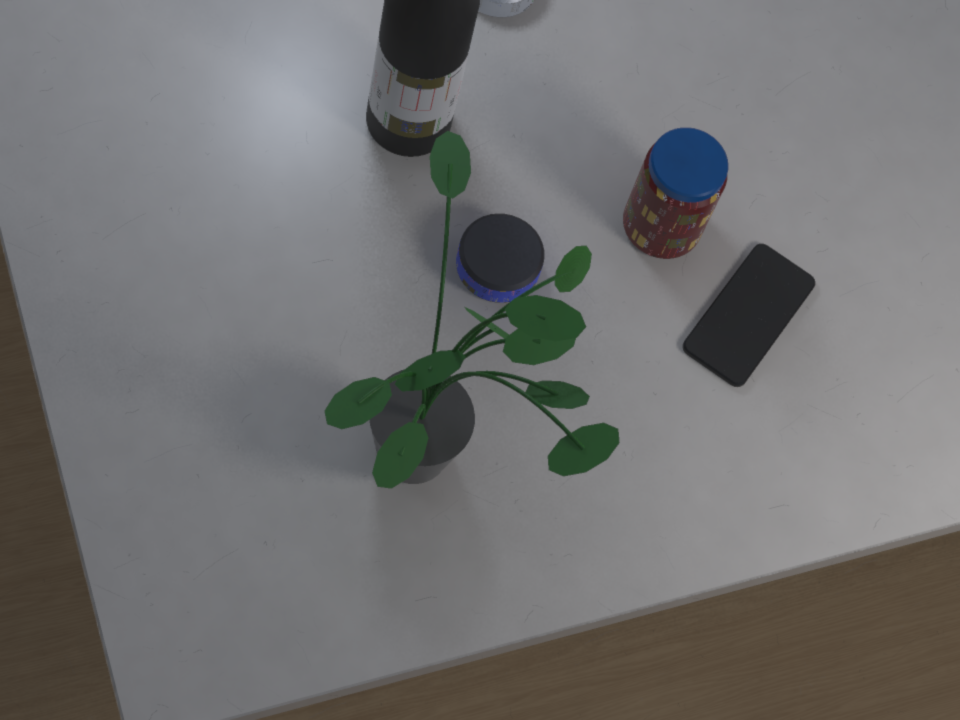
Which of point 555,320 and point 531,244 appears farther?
point 531,244

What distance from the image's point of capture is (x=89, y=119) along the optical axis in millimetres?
2230

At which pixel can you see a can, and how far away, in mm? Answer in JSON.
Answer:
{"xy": [499, 257], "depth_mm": 2188}

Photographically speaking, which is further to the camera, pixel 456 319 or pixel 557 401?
pixel 456 319

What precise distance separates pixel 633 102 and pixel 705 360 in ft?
0.979

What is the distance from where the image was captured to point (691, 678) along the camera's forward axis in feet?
8.927

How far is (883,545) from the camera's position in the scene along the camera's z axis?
2.163 m

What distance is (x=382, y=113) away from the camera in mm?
2205

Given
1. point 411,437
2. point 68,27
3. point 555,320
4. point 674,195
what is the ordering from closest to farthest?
point 555,320 < point 411,437 < point 674,195 < point 68,27

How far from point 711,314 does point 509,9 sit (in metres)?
0.389

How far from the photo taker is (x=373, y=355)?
2168mm

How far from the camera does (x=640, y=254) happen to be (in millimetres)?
2248

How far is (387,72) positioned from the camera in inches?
84.09

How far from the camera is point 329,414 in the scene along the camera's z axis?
6.007 ft

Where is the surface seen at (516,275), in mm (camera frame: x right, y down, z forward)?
(36, -83, 2182)

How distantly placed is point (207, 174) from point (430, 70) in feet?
0.883

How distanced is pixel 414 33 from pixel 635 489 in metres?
0.484

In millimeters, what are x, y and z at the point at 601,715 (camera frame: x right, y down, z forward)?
(146, 428, 2688)
